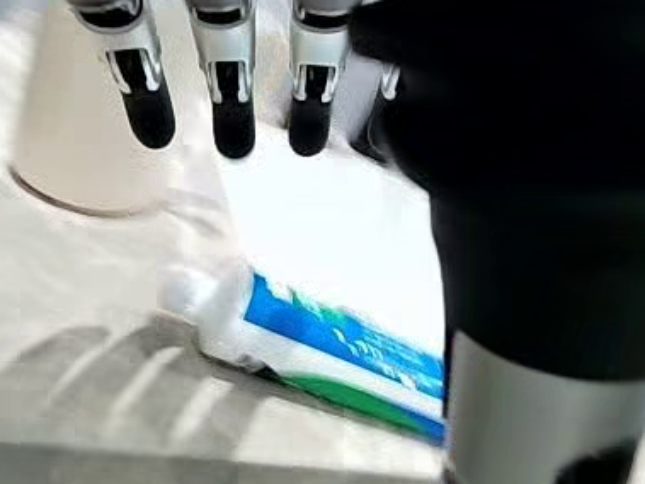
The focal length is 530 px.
* **point column 616, row 324 depth (from camera):** 0.073 m
* **point column 131, row 220 depth (from camera):** 0.281 m
* **point column 633, row 268 depth (from camera):** 0.066 m
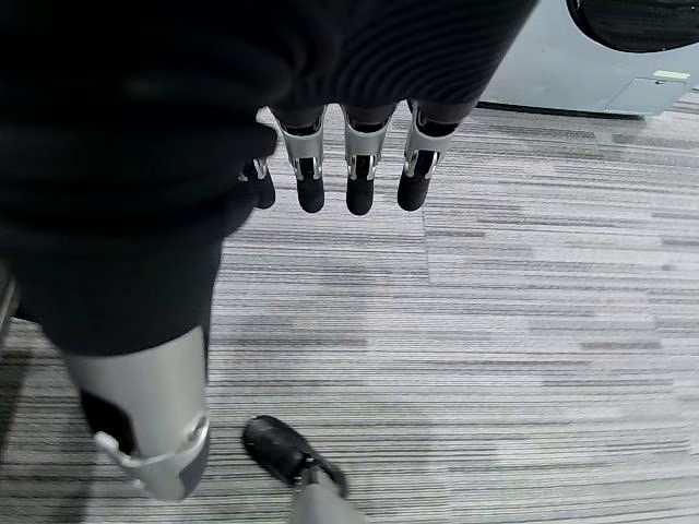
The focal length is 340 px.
* **point column 652, row 87 depth (from camera):** 0.734 m
* **point column 99, row 487 depth (from camera):** 0.496 m
* **point column 402, row 222 depth (from camera):** 0.689 m
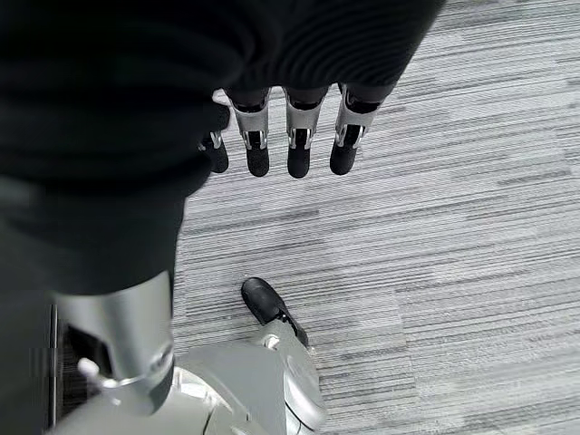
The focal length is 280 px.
* **point column 554, row 169 depth (from camera):** 0.630 m
* **point column 507, row 228 depth (from camera):** 0.609 m
* **point column 383, row 37 depth (from camera):** 0.075 m
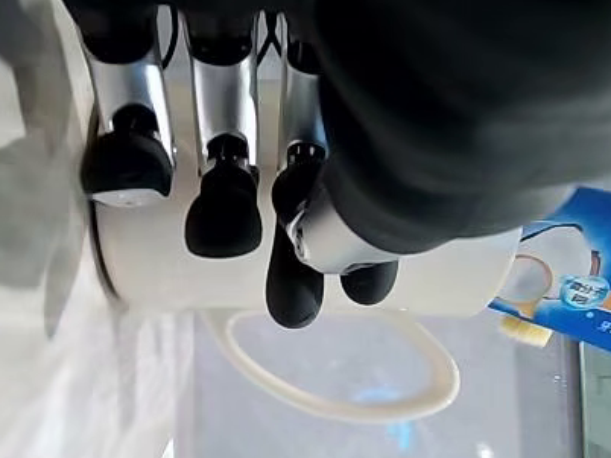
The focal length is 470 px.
* **point column 549, row 95 depth (from camera):** 0.049 m
* **point column 35, row 212 depth (from camera):** 0.102 m
* **point column 22, row 119 depth (from camera):** 0.097 m
